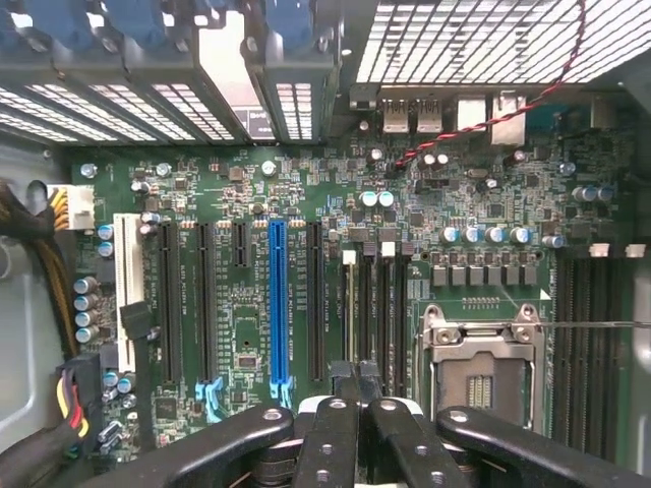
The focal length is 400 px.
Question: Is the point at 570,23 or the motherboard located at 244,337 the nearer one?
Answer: point at 570,23

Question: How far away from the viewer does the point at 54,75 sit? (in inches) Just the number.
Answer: 4.8

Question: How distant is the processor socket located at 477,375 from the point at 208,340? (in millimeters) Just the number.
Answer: 156

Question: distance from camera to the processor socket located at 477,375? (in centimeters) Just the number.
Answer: 23.3

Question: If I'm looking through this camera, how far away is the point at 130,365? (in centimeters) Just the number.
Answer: 21.6

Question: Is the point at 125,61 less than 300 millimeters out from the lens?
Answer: yes

